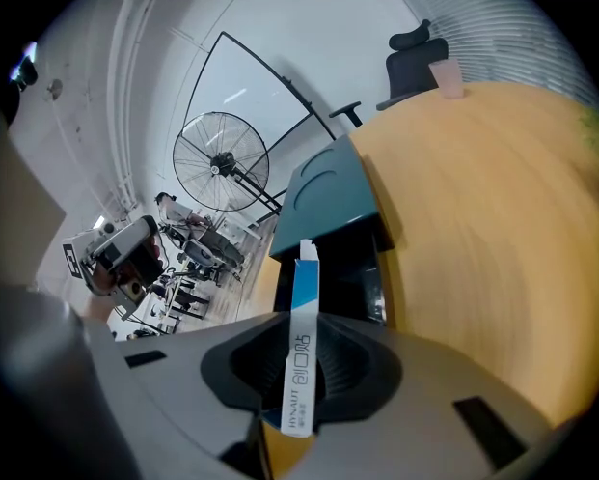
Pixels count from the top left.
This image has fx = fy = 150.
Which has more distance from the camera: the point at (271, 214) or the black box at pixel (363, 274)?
It's the point at (271, 214).

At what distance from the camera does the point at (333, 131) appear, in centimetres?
Looks like 120.4 cm.

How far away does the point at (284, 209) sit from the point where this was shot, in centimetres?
Approximately 24.8 cm.

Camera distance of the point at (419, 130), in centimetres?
Looks like 20.6 cm.

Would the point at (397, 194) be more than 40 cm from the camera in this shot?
no

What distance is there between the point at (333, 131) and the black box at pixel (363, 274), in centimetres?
The distance is about 152.6 cm.

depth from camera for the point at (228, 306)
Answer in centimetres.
It's roughly 208.1 cm from the lens.

